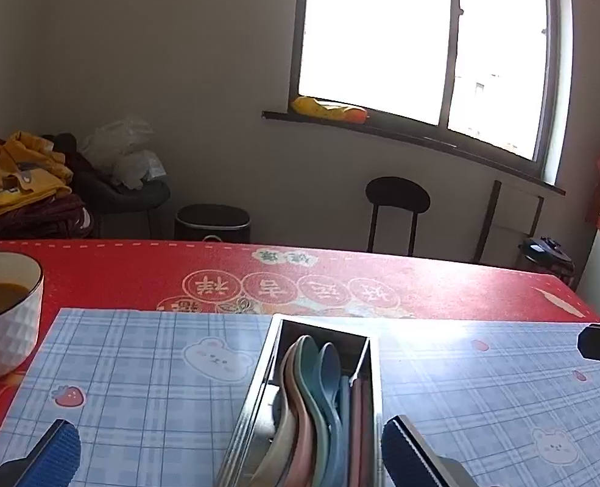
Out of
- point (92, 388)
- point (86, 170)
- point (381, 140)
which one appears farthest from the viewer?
point (381, 140)

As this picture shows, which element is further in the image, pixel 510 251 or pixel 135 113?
pixel 510 251

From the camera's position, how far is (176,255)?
51.7cm

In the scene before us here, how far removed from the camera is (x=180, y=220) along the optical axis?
3.534 ft

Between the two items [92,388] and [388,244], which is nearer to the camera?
[92,388]

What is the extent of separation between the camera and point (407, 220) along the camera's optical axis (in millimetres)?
1423

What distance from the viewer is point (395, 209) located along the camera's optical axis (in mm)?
1398

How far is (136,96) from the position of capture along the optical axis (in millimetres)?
1076

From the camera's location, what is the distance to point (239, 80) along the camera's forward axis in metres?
1.15

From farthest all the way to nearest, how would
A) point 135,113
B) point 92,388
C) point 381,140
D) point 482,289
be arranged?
1. point 381,140
2. point 135,113
3. point 482,289
4. point 92,388

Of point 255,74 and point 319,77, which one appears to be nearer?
point 255,74

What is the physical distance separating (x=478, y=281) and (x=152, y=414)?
0.59 metres

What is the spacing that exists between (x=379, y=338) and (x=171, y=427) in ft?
0.81

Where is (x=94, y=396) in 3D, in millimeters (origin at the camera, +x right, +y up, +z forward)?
(-160, -118, 245)

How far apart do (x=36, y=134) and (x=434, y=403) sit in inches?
50.97

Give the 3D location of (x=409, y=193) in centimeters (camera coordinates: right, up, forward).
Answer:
(39.9, 19.1, 132.6)

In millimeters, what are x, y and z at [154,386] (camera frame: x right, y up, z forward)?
(-117, -115, 272)

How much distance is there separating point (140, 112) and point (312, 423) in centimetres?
114.5

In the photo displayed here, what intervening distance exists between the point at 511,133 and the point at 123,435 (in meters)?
1.99

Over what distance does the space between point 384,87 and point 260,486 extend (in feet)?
4.90

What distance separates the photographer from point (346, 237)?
1.42 metres

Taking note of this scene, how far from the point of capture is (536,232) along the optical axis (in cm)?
166.1

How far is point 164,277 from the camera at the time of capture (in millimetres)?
450
